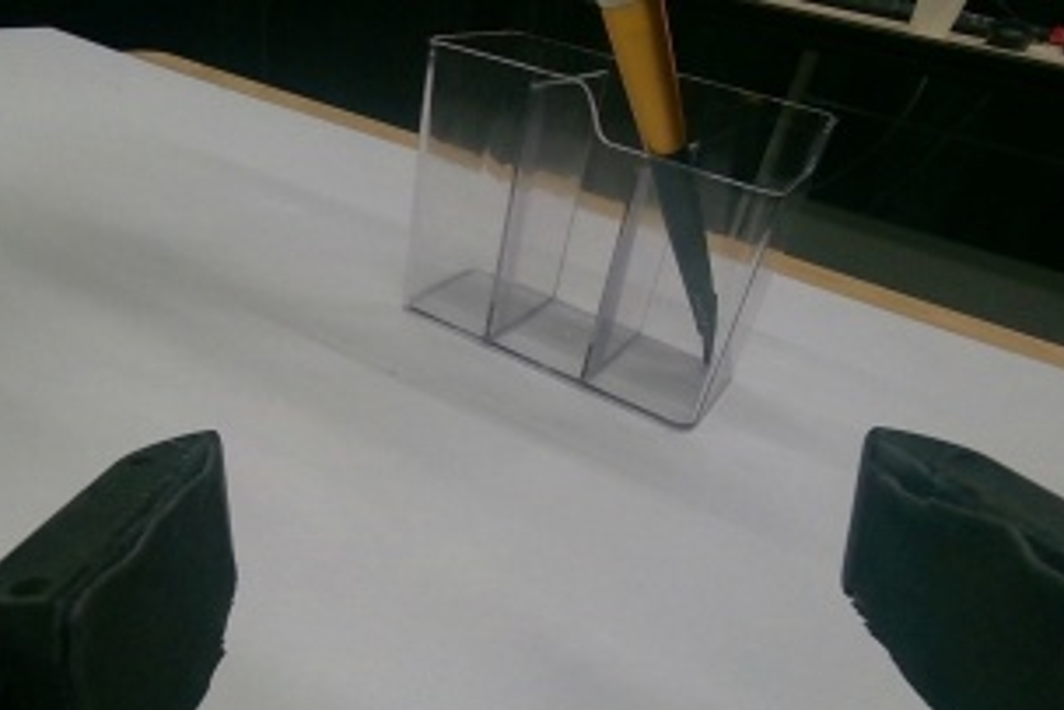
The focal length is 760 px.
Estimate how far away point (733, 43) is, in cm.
154.7
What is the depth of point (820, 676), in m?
0.188
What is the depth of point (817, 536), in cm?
23.4
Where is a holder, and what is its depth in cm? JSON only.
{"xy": [540, 271], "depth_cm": 27.0}
